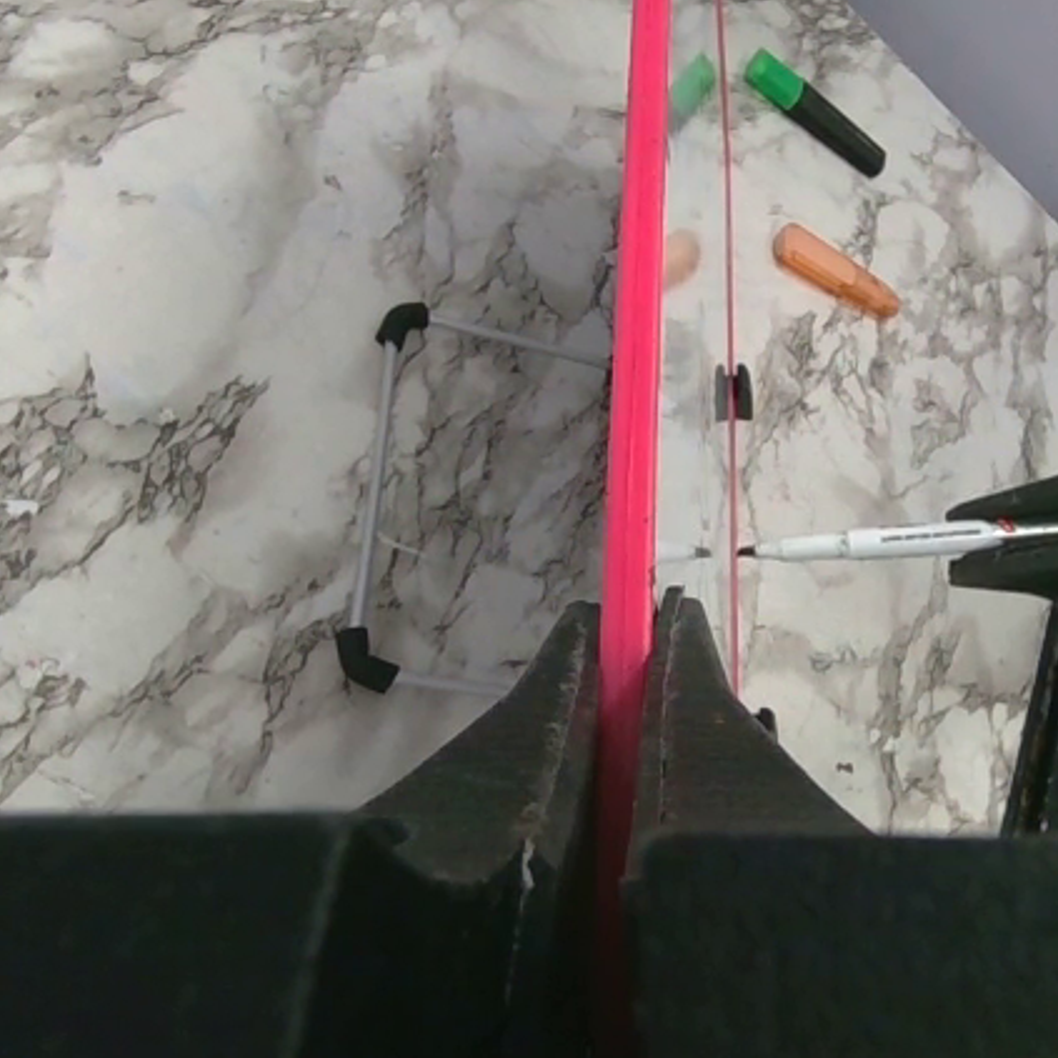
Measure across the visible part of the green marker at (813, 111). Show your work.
Actual span ~ 10.6 cm
Edges: (750, 60), (882, 168)
Span in the image = sqrt((882 - 750)**2 + (168 - 60)**2) = 171 px
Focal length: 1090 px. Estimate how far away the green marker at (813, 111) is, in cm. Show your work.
Depth = focal length * actual span / span in the image = 1090 * 10.6 / 171 = 67.6 cm
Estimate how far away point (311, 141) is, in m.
0.440
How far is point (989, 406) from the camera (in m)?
0.655
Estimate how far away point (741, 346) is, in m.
0.545
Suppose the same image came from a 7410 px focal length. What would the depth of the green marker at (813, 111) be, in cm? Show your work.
Depth = focal length * actual span / span in the image = 7410 * 10.6 / 171 = 459.3 cm
